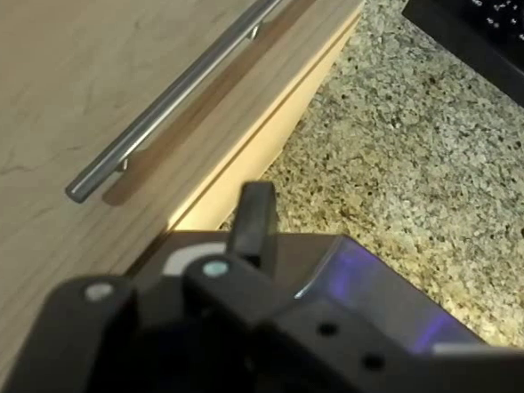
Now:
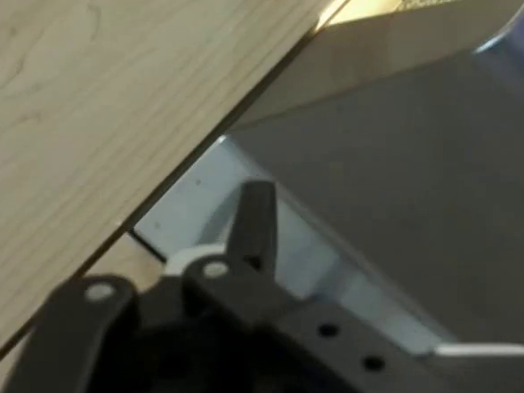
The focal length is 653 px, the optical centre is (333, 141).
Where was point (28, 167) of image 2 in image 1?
out of view
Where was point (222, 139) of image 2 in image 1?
hidden
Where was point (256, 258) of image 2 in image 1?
on the gripper
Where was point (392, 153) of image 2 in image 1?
hidden
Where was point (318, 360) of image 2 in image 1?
on the gripper
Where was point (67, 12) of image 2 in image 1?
out of view
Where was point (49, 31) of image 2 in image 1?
out of view
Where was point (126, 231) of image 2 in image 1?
out of view
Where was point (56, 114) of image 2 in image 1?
out of view
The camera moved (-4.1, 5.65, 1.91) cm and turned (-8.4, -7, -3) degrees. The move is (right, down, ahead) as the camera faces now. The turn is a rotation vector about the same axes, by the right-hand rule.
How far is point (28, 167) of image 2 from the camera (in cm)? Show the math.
Same point in image 1: out of view, so can't triangulate
Estimated depth ~ 31.9 cm
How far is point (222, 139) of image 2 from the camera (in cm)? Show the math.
Same point in image 1: hidden, so can't triangulate
Estimated depth ~ 33.8 cm
